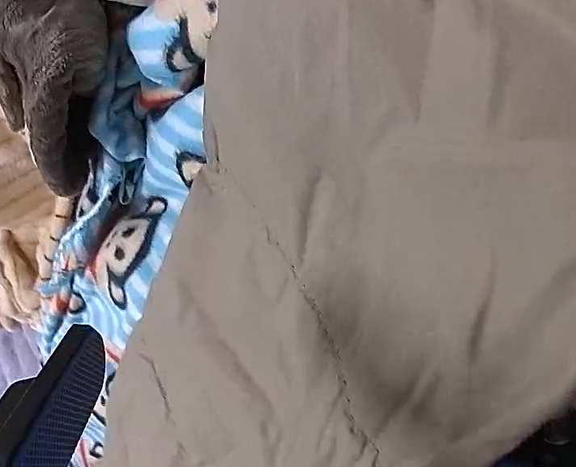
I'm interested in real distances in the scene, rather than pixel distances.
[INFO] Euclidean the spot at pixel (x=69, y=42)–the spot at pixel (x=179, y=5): 6.7 centimeters.
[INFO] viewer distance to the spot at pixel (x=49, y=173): 25.8 centimeters.
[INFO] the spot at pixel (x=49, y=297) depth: 37.4 centimeters.
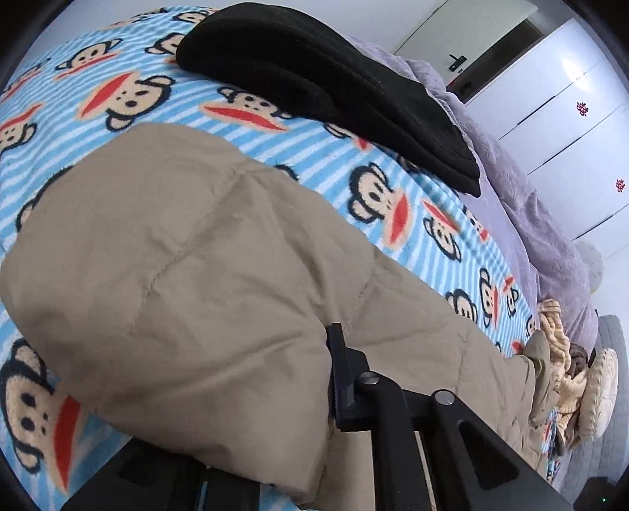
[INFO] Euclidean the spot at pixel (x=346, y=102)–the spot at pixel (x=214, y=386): 23.8 centimeters.
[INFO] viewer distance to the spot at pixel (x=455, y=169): 27.0 centimeters.
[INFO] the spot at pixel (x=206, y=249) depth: 8.3 centimeters.
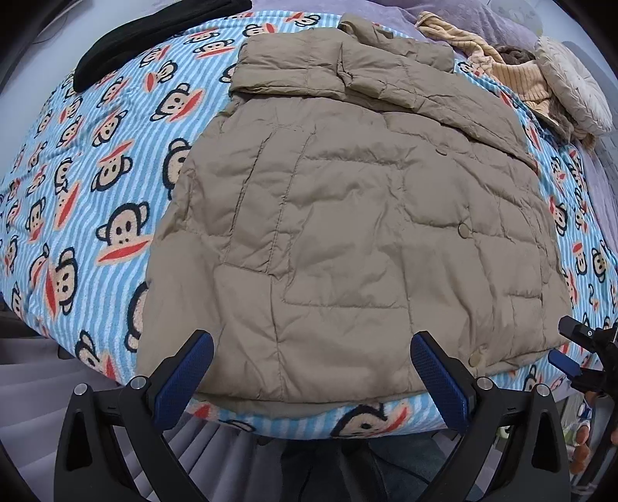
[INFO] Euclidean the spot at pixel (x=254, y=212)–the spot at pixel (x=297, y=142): 8.3 centimeters.
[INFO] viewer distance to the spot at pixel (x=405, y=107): 24.8 centimeters.
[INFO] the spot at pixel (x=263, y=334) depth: 16.5 centimeters.
